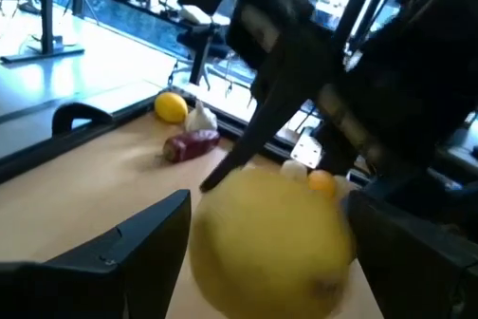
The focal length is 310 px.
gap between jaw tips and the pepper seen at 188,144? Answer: Around 0.383 m
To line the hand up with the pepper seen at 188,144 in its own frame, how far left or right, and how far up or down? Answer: 0.096 m left / 0.099 m down
